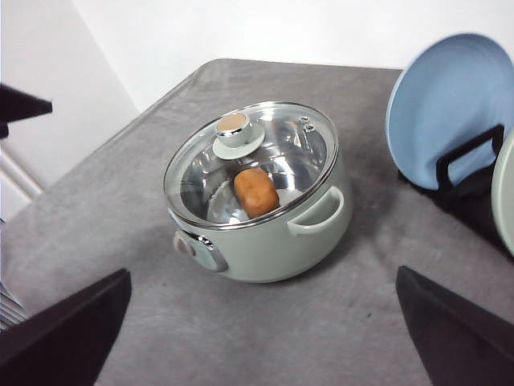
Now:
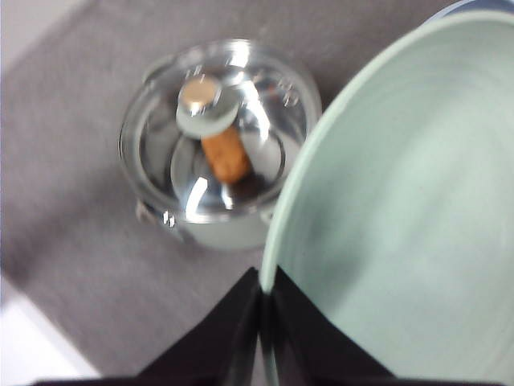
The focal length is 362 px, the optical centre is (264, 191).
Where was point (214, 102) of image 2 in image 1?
[244, 126]
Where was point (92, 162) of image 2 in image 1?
[138, 226]
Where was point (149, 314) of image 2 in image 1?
[182, 360]
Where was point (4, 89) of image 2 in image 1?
[70, 181]
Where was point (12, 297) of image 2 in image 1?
hidden
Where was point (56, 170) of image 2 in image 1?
[106, 237]
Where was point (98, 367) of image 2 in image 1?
out of view
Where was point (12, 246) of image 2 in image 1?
[56, 306]
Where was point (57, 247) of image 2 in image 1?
hidden
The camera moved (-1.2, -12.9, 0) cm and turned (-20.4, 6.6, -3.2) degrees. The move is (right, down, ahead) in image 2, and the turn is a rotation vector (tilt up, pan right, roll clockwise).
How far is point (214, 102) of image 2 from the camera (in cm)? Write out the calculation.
In image 1: (244, 126)
Lens distortion: small
Without the rotation = (244, 126) rotated by (20.4, -6.6, 3.2) degrees = (204, -28)
Shift in y = -28 - 102 = -130 px
Pixels from centre = -28 - 191 = -219 px
Depth = (focal length * move down - pixels from centre * move ahead) / shift = (362 * (-12.9) - (-219) * 0) / (-130) = (-4669.8 - 0) / (-130) = -4669.8 / (-130) = 35.9 cm
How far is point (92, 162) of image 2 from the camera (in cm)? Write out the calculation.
In image 1: (138, 226)
Lens distortion: small
Without the rotation = (138, 226) rotated by (20.4, -6.6, 3.2) degrees = (85, 84)
Shift in y = 84 - 162 = -78 px
Pixels from centre = 84 - 191 = -107 px
Depth = (focal length * move down - pixels from centre * move ahead) / shift = (362 * (-12.9) - (-107) * 0) / (-78) = (-4669.8 - 0) / (-78) = -4669.8 / (-78) = 59.9 cm
